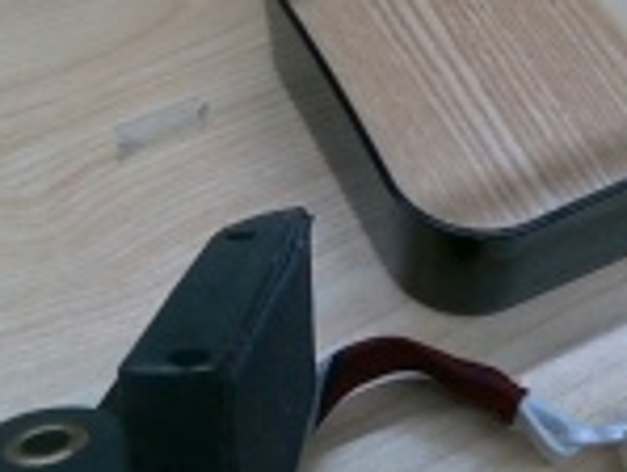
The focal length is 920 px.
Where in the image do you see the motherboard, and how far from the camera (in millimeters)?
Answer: no motherboard in view
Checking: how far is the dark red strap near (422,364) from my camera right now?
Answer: about 174mm
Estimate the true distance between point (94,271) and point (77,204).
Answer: about 18mm
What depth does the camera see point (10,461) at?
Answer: about 68mm
